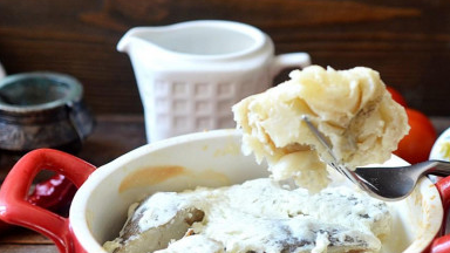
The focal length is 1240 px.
Input: Is it the baked hake fillet seen at (254, 237) or the red chili pepper that's closer to the camera?
(A) the red chili pepper (B) the baked hake fillet
Output: (B)
Input: What's the minimum gripper opening that fits around the mashed potato on fork?
(A) 3.8 inches (B) 2.4 inches
Output: (B)
Input: If I'm looking through this camera, how far away is the white ceramic pitcher?
(A) 10.7 inches (B) 105.8 inches (C) 22.9 inches (D) 49.2 inches
Output: (C)
Input: What is the distance between the red chili pepper seen at (38, 197) and the white ceramic pitcher seen at (199, 72), measured point to point?
(A) 11.0 inches (B) 3.7 inches (C) 6.4 inches
Output: (B)
